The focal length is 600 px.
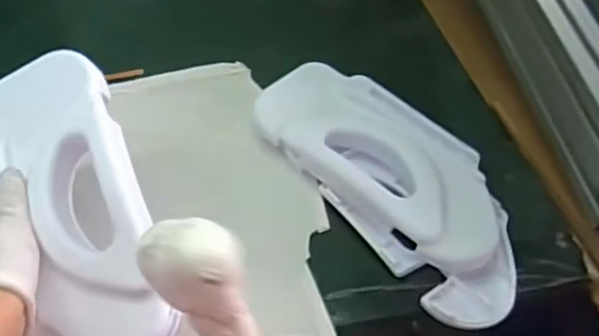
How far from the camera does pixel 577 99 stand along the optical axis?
1.853 feet

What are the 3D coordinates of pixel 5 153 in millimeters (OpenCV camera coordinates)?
(-242, -12, 461)

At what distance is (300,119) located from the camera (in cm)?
59.7

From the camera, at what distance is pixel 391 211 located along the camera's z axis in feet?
1.797

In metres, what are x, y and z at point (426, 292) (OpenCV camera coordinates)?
(0.103, 0.103, 0.527)

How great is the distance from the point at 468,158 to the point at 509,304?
0.137 metres

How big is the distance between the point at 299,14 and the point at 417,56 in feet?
0.510

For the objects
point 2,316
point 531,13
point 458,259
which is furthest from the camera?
point 531,13

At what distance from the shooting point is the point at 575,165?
572 millimetres

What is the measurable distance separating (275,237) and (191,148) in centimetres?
13.8

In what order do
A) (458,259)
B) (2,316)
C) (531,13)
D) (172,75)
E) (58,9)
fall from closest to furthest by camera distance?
1. (2,316)
2. (458,259)
3. (531,13)
4. (172,75)
5. (58,9)

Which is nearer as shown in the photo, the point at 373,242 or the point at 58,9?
the point at 373,242

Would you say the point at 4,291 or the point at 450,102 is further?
the point at 450,102

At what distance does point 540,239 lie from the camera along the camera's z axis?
0.578 m

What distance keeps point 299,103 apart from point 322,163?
2.68 inches

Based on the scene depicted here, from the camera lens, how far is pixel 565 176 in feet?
1.933

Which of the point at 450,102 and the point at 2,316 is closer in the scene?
the point at 2,316

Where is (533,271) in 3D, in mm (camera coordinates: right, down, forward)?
(204, 91, 575)

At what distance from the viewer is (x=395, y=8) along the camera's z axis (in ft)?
2.447

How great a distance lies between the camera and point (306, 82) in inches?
24.39

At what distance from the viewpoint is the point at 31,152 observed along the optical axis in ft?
1.509

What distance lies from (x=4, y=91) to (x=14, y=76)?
0.052ft

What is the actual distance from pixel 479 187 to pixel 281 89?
0.687 ft
